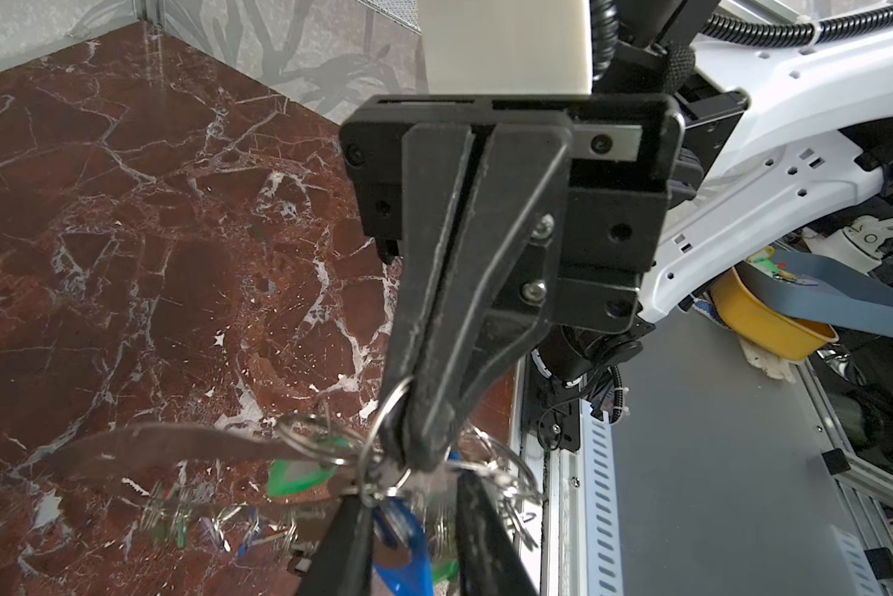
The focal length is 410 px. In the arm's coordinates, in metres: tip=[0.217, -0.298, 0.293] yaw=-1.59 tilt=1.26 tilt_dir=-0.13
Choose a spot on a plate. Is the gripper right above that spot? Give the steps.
Plate: pixel (162, 445)
Going straight down, the gripper lands: below the image
Error right in the image ≈ -0.112 m
Error up in the image ≈ 0.103 m
Image right, in the arm's axes = (cos(yaw), sin(yaw)) = (cos(-1.59), sin(-1.59)) = (-0.019, -1.000)
Image up, in the arm's axes = (-sin(yaw), cos(yaw)) = (1.000, -0.019)
Move = error right * image right + error up * image up = -0.112 * (-0.019, -1.000) + 0.103 * (1.000, -0.019) = (0.105, 0.110) m
Target = tip + move = (0.217, -0.298) + (0.105, 0.110) = (0.322, -0.188) m
Distance to move = sqrt(0.105^2 + 0.110^2) = 0.152 m
Lined up (within 0.02 m)? 0.152 >= 0.02, so no
